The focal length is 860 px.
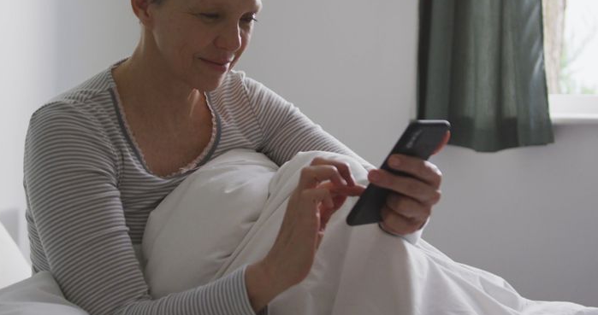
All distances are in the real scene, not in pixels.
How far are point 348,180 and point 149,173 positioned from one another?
1.11 feet

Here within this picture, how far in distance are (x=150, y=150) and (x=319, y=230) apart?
0.36m

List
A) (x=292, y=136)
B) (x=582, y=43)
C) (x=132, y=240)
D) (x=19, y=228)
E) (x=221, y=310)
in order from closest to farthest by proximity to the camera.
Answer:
(x=221, y=310) → (x=132, y=240) → (x=292, y=136) → (x=19, y=228) → (x=582, y=43)

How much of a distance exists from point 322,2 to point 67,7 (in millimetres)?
982

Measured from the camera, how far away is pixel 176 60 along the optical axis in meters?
1.35

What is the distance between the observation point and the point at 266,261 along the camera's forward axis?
1094 mm

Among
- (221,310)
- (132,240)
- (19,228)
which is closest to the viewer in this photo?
(221,310)

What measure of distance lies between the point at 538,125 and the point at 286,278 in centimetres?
200

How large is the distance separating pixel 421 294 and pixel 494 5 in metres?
2.02

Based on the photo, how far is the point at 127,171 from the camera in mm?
1321

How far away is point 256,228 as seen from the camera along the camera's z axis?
1.22 meters

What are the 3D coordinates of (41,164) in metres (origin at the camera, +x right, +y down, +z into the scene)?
(-0.37, 0.01, 1.24)

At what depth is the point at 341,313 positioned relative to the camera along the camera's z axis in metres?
1.10

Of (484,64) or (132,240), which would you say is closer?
(132,240)

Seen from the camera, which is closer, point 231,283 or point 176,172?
point 231,283

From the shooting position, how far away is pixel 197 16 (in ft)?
4.30

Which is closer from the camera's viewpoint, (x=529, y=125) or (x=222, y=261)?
(x=222, y=261)

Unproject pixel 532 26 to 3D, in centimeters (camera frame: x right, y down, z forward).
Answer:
(79, -44, 290)

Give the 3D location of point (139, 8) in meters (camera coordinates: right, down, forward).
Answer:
(-0.25, -0.24, 1.36)

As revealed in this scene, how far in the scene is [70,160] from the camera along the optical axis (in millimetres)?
1243

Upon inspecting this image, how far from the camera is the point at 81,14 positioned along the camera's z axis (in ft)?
9.25

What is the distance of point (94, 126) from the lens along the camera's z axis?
4.25 ft

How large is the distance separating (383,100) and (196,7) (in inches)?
76.2
